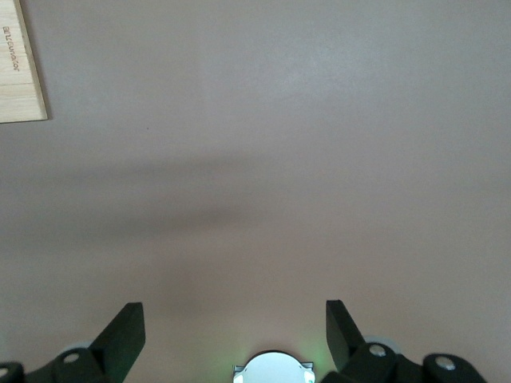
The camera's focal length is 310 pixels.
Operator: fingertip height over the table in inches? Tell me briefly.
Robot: The tips are 17.6 in up.
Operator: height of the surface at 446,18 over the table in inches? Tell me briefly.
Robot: It's 0.0 in up.
